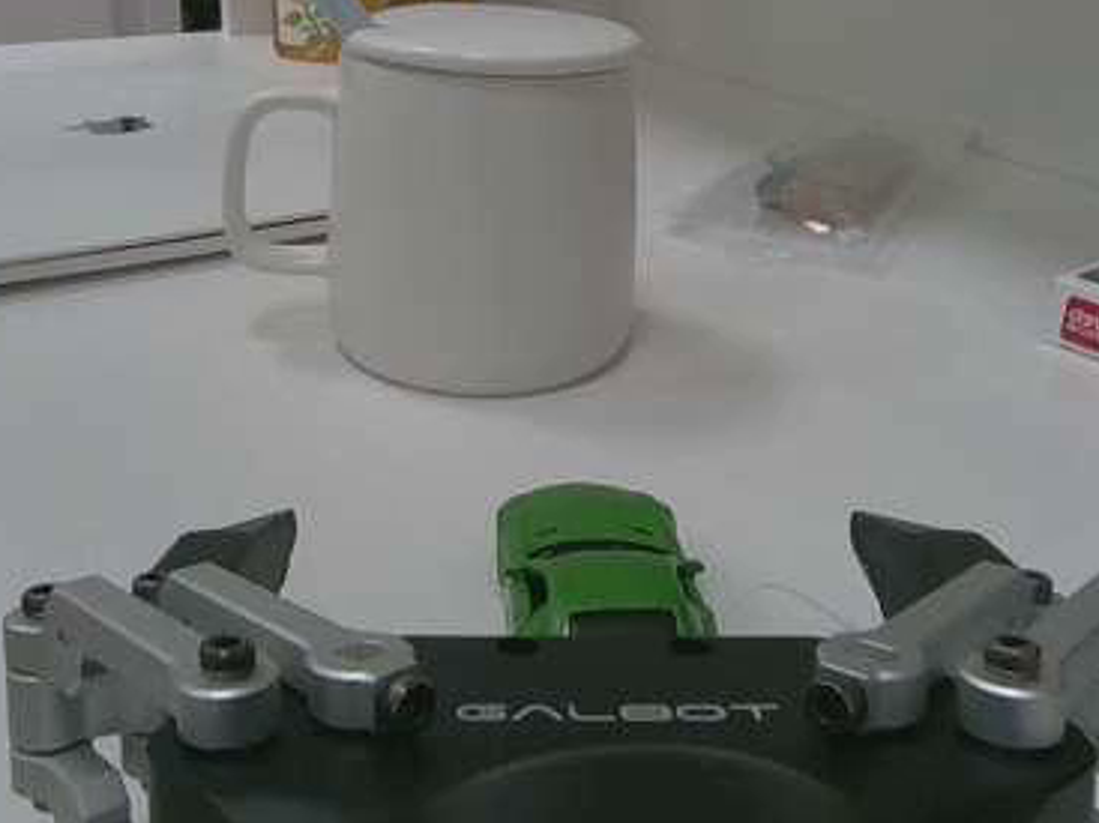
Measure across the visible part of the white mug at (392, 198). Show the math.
Real size ≈ 11.7 cm
Opposite edges: (225, 196), (632, 201)
Size in pixels = sqrt((632 - 225)^2 + (201 - 196)^2) = 407 px
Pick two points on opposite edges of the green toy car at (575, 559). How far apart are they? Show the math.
Real size ≈ 3.6 cm
Opposite edges: (498, 559), (687, 559)
Size in pixels = 687 - 498 = 189 px
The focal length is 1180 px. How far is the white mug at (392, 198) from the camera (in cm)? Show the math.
Distance = focal length * real size / size in pixels = 1180 * 11.7 / 407 = 33.9 cm
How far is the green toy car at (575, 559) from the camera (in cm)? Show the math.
Distance = focal length * real size / size in pixels = 1180 * 3.6 / 189 = 22.5 cm
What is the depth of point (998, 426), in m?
0.319
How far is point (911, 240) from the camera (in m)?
0.466
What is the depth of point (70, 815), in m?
0.160
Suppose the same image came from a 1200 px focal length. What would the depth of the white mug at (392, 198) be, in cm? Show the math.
Distance = focal length * real size / size in pixels = 1200 * 11.7 / 407 = 34.5 cm
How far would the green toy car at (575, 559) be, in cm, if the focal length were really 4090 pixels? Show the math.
Distance = focal length * real size / size in pixels = 4090 * 3.6 / 189 = 77.9 cm
